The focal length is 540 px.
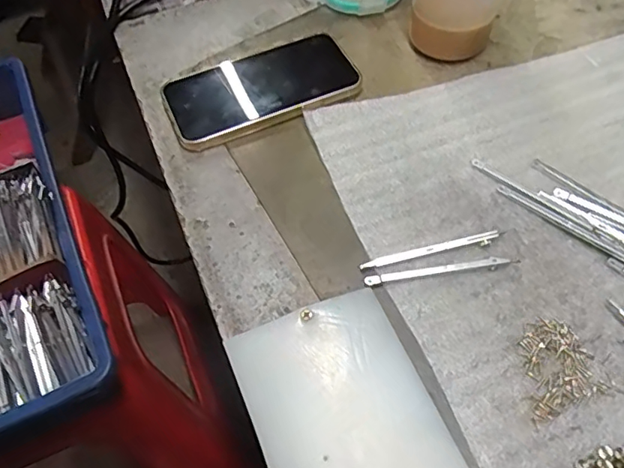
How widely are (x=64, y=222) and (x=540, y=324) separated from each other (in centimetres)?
38.9

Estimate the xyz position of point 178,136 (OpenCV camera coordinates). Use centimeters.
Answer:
(-9.9, -7.2, 40.2)

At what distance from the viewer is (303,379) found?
0.978 feet

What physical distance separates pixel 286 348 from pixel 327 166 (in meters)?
0.136

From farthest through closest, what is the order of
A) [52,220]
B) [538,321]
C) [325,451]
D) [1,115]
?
[1,115], [52,220], [538,321], [325,451]

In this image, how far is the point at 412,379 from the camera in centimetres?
30.2

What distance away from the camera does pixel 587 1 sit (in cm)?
45.8

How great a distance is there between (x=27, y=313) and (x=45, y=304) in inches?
0.67

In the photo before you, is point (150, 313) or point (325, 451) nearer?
point (325, 451)

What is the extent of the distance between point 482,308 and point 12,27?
1413 mm

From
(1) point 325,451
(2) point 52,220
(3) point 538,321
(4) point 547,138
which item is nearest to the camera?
(1) point 325,451

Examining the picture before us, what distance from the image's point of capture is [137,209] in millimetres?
1105

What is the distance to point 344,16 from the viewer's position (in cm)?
47.0

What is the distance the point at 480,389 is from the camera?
298 millimetres

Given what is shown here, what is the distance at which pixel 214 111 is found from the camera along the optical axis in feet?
1.306

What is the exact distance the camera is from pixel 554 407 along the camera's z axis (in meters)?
0.290

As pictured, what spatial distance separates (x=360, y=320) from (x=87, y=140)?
100.6 cm

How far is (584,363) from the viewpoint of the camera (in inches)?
11.86

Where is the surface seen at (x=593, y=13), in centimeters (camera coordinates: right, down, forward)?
(23.7, -18.5, 45.1)

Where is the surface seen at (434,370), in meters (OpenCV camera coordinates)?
(0.069, 0.077, 0.304)

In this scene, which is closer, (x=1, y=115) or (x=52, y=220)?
(x=52, y=220)

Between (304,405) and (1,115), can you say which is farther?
(1,115)

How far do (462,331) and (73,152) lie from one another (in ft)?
3.509
